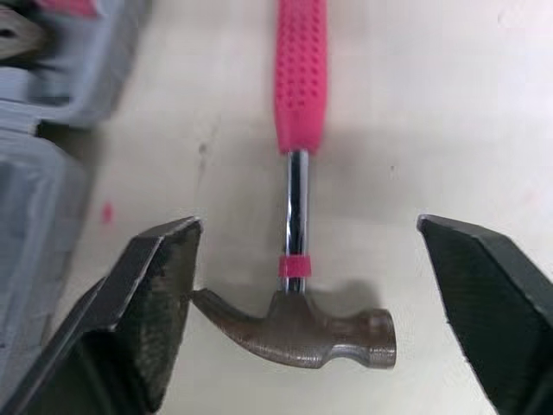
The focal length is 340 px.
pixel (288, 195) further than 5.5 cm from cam yes
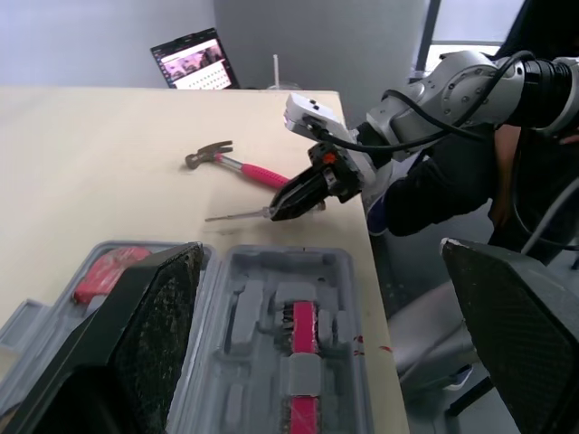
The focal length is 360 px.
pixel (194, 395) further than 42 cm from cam no
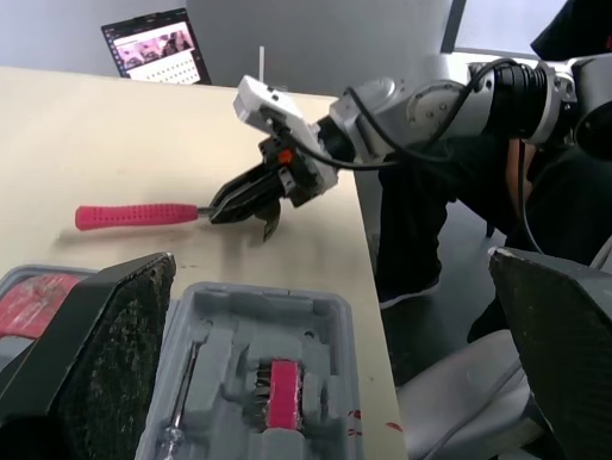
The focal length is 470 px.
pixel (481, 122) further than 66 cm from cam no
